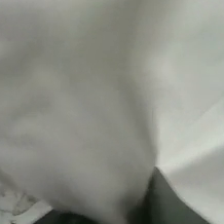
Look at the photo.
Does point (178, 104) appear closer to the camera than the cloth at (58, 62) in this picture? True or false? False
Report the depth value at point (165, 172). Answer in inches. Depth: 6 in.
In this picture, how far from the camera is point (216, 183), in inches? That's 6 in.
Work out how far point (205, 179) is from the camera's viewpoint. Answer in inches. Somewhere near 6 in.
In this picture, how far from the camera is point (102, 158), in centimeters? Approximately 12 cm.
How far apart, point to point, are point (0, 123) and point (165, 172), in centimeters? My estimate is 6 cm.
